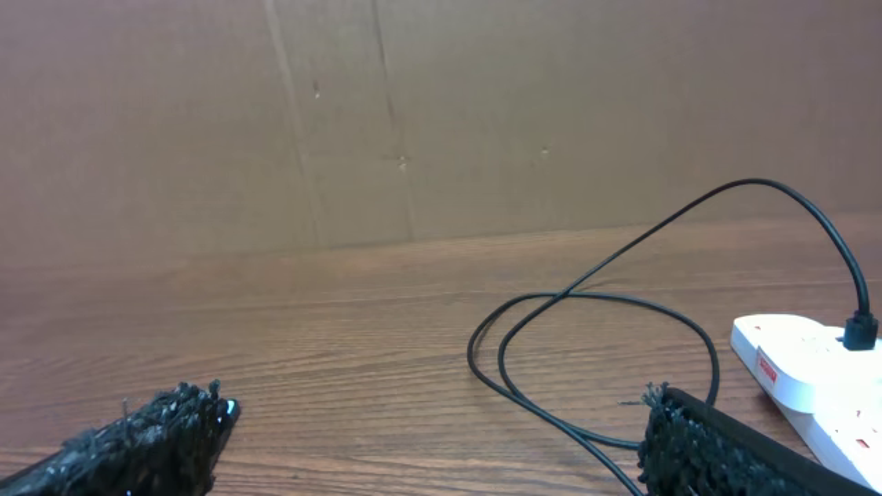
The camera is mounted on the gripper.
Aligning the TCP with the white adapter located at (819, 378) requires a shift to the right.
The forward distance from the fingertips along the gripper's pointing direction to the white adapter located at (819, 378) is 13.3 cm.
